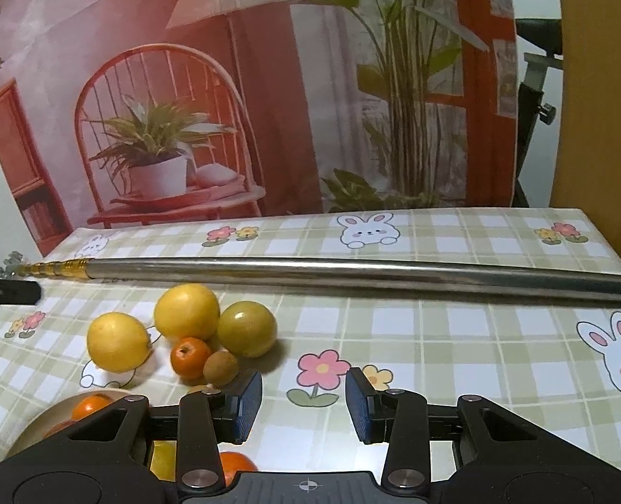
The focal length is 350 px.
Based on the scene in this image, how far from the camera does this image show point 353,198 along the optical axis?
0.710 m

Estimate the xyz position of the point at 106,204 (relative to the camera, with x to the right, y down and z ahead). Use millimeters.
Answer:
(-504, -131, 765)

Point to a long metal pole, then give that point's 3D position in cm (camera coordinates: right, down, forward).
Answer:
(367, 274), at (5.4, 2.1, 33.0)

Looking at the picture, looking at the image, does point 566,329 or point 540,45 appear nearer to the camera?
point 566,329

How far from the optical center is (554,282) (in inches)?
10.86

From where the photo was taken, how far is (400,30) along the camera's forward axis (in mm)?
511

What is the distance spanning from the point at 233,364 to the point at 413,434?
220 mm

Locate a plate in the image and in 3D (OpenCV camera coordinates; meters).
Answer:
(39, 428), at (-0.245, 0.150, 0.213)

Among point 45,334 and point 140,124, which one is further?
point 140,124

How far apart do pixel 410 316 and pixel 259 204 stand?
506 millimetres

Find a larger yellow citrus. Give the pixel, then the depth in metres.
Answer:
(187, 311), 0.294 metres

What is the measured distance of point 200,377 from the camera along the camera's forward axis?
0.910 feet

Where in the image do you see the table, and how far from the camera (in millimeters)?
(461, 365), 248 millimeters

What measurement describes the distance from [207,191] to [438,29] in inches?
22.32

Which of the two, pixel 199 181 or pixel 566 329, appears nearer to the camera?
pixel 566 329

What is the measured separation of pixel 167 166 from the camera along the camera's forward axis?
702 millimetres

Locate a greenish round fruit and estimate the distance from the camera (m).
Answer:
[248,327], 0.273 m

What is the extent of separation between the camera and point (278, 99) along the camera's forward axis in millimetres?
610

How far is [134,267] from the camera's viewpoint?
1.363 feet

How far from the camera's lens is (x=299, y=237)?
456mm

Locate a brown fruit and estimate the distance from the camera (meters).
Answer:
(222, 367), 0.261 meters

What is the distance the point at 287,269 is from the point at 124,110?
22.32 inches

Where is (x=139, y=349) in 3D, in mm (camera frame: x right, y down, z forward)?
(-155, 85, 280)
